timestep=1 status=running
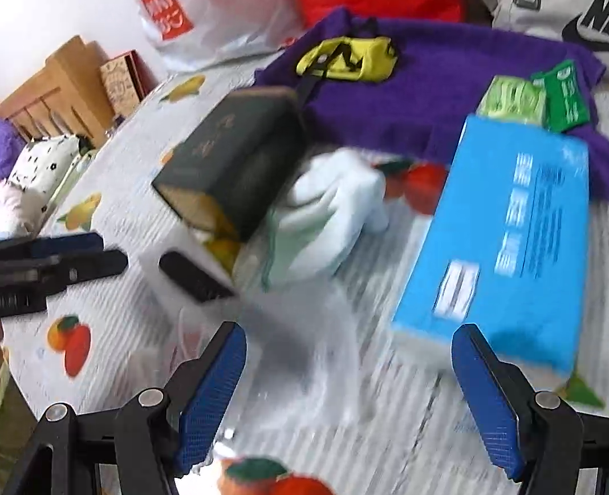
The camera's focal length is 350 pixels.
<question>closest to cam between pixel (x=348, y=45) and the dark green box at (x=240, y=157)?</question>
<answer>The dark green box at (x=240, y=157).</answer>
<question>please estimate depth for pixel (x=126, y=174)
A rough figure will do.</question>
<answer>~40 centimeters.</answer>
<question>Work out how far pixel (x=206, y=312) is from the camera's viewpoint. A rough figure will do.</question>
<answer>~21 centimeters.</answer>
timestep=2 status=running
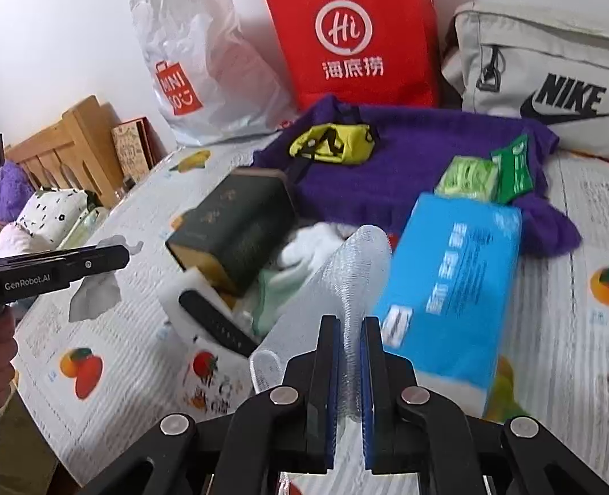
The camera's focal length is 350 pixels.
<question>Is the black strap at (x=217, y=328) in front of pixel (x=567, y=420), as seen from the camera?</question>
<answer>No.</answer>
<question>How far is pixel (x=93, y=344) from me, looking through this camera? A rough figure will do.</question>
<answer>~34 centimeters.</answer>
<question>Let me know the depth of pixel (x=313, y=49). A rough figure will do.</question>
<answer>~47 centimeters.</answer>
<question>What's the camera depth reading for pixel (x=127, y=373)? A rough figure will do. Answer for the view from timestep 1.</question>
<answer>~24 centimeters.</answer>
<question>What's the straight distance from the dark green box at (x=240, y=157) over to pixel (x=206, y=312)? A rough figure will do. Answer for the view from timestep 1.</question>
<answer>~11 centimeters.</answer>
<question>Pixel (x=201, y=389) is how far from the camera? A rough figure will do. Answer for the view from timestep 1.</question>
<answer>~8 centimeters.</answer>
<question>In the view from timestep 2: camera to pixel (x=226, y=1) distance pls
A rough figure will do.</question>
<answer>~44 centimeters.</answer>
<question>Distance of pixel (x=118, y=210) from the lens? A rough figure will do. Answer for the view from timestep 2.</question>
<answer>~55 centimeters.</answer>
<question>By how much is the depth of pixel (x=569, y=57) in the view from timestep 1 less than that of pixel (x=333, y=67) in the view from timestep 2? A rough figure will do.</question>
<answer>23 centimeters.</answer>
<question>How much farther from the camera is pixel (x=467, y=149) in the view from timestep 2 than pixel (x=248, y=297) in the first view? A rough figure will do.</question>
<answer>16 centimeters.</answer>
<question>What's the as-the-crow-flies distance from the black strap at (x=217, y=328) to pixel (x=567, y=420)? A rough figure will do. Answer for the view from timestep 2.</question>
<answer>~27 centimeters.</answer>
